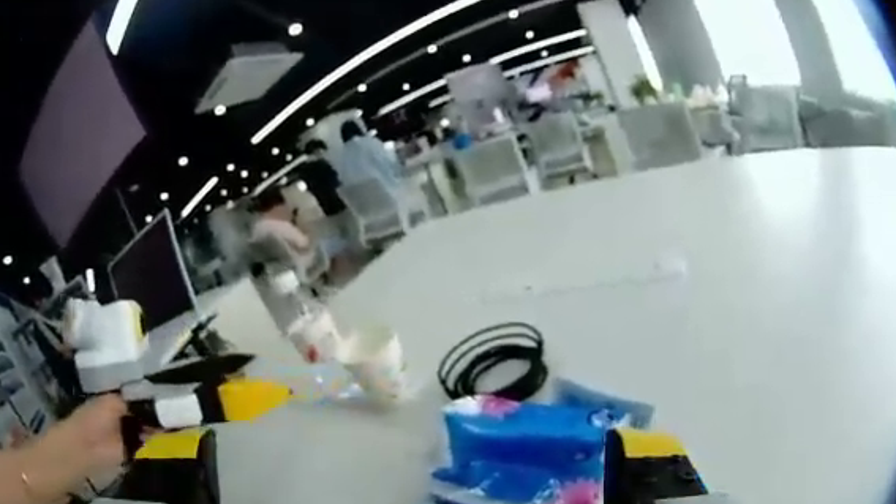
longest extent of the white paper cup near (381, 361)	0.3 ft.
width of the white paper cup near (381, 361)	0.2 ft.
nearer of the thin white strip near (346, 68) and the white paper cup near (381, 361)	The white paper cup.
